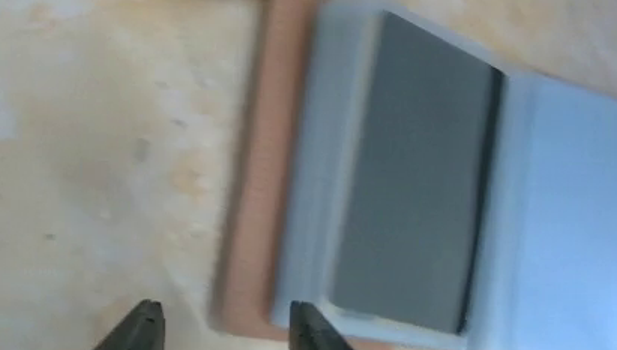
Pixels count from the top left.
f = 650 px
Report the depth value at the spot at x=158, y=105. No need to be exact. Answer in a sentence. Answer: The camera is 181 mm from the spot at x=158, y=105.
Quick one: depth of the spot at x=87, y=218? No need to be exact. Answer in a sentence. Answer: It's roughly 168 mm from the lens.
I'm trying to figure out if the spot at x=545, y=266 or the spot at x=152, y=59 is closer to the camera. Which? Answer in a sentence. Answer: That would be the spot at x=152, y=59.
depth of the spot at x=611, y=33
No need to be exact. Answer in a sentence. Answer: I'd say 266 mm.
